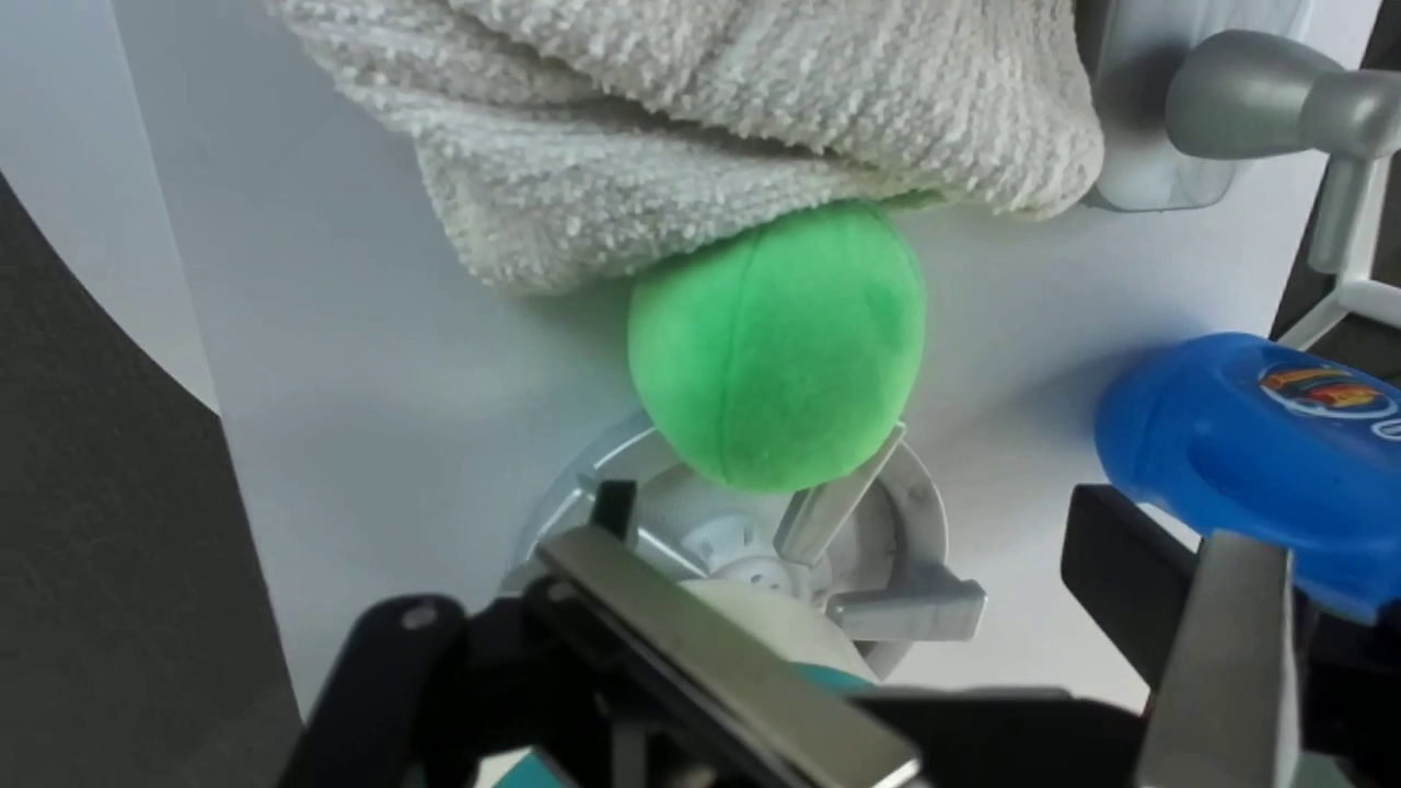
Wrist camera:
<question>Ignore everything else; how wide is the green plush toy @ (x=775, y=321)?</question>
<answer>Best guess: 6.0 cm.</answer>
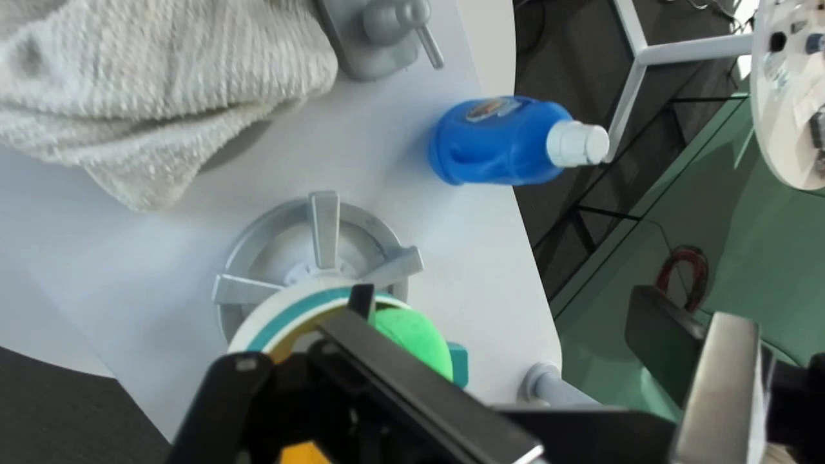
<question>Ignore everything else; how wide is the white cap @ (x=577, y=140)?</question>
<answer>Best guess: 3.2 cm.</answer>
